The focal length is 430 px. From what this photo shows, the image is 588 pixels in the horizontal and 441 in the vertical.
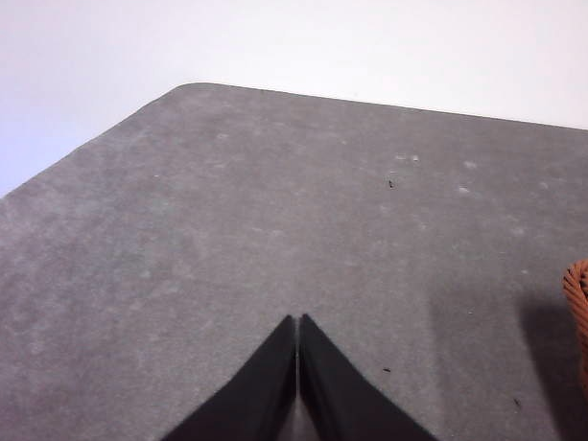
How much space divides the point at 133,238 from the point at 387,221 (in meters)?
0.224

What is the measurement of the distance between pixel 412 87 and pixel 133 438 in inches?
24.69

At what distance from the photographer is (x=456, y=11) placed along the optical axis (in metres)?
0.623

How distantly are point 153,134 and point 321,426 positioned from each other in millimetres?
512

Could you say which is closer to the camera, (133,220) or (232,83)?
(133,220)

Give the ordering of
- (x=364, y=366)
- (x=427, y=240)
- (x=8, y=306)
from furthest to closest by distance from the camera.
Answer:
1. (x=427, y=240)
2. (x=8, y=306)
3. (x=364, y=366)

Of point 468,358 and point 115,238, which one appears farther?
point 115,238

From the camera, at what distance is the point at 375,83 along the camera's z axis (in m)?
0.695

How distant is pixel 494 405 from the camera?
0.247 metres

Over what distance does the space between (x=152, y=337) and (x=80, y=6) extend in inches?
25.87

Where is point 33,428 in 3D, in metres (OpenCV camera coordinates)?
(-0.130, 0.103, 0.219)

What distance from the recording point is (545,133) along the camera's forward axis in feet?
2.116

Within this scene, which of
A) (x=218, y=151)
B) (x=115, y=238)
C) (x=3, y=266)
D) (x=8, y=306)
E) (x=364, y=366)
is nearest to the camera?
(x=364, y=366)

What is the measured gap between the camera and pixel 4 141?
2.840 ft

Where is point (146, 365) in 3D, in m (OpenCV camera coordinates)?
(-0.085, 0.084, 0.255)

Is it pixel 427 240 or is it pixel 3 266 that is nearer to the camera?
pixel 3 266

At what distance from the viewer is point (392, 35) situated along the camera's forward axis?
2.146 ft

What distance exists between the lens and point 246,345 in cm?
27.3

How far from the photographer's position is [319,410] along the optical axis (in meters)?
0.082

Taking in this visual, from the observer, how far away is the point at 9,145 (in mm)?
868

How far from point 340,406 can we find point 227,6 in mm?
704

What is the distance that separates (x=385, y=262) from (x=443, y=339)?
3.33 inches

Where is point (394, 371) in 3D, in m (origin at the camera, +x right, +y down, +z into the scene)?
(0.061, 0.091, 0.263)
